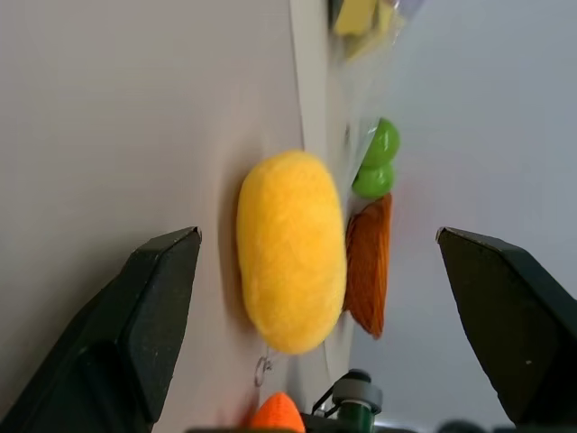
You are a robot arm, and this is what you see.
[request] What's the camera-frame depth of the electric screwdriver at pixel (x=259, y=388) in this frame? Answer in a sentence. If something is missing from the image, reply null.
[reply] null
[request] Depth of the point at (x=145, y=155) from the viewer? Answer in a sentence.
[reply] Measured from the camera, the point at (x=145, y=155) is 0.095 m away.
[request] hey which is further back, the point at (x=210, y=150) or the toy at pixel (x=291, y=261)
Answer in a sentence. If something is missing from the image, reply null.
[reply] Seen from the camera, of the point at (x=210, y=150) and the toy at pixel (x=291, y=261) the further one is the toy at pixel (x=291, y=261).
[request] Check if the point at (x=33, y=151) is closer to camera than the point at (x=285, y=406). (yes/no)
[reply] yes
